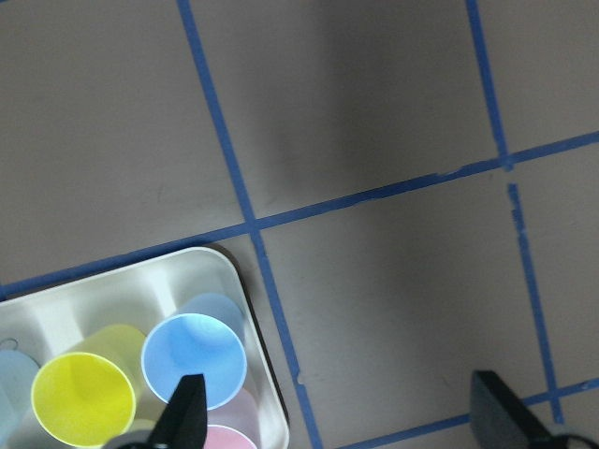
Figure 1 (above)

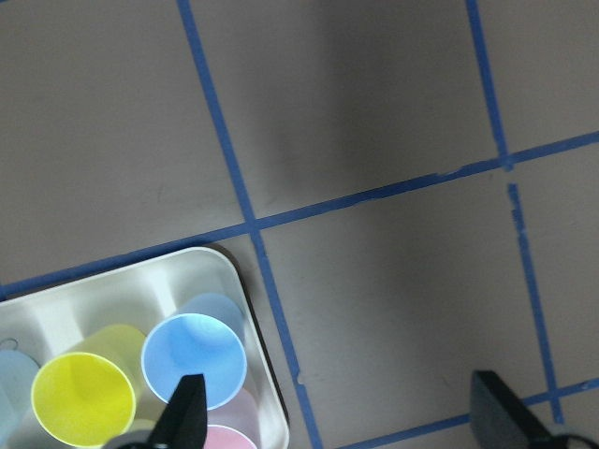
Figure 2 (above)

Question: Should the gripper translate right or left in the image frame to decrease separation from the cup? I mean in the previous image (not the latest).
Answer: Left

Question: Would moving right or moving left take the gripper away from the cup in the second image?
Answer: Right

